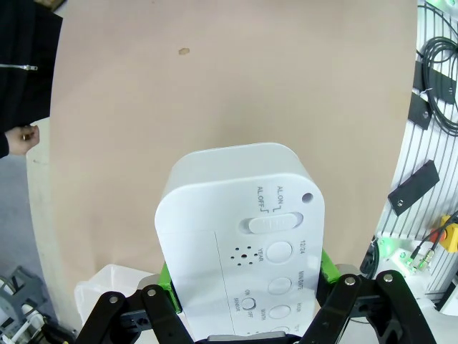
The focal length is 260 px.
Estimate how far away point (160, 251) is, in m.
0.432
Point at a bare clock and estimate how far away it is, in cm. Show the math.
Location: (240, 244)
Edge pixels: (160, 244), (323, 237)
Apparent span = √((323 - 160)² + (244 - 237)²) = 163 px
Real span ≈ 6.8 cm
Distance = focal length × real span / apparent span = 260 × 6.8 / 163 = 10.8 cm
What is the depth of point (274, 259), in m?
0.105
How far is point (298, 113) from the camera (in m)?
0.351
